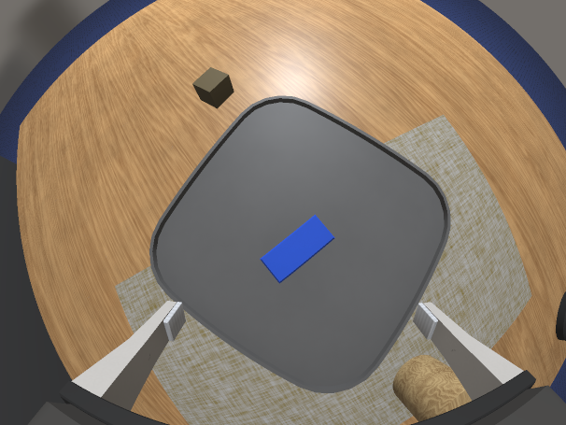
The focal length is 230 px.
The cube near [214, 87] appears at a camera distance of 8.3 inches.
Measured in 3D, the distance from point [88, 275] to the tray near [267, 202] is 9.2 inches.
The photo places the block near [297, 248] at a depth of 6.5 inches.
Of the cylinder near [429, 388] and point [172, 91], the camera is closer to the cylinder near [429, 388].
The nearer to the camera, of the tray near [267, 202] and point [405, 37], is the tray near [267, 202].
